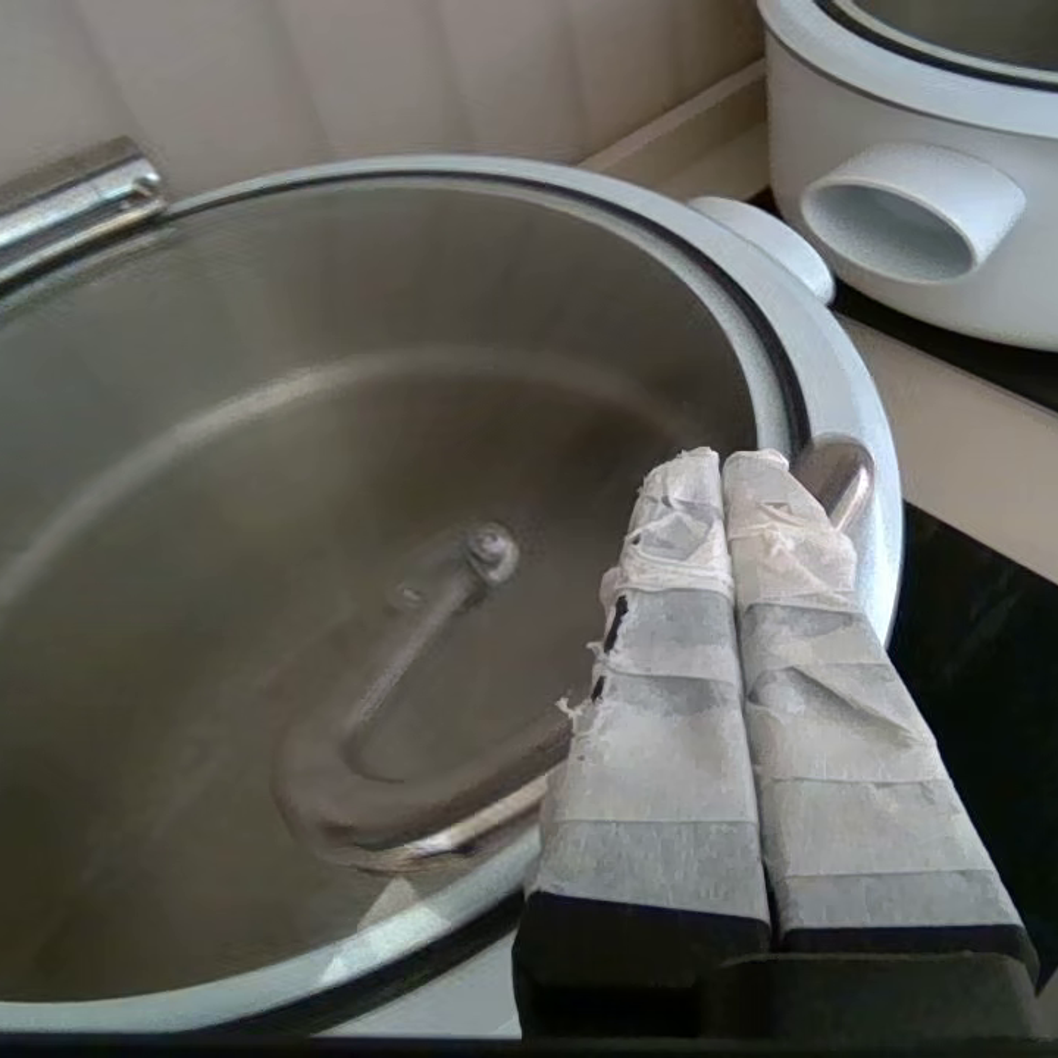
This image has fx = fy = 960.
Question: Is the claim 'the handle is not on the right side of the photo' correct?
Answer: no

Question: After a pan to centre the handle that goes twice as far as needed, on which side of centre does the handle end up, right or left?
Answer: left

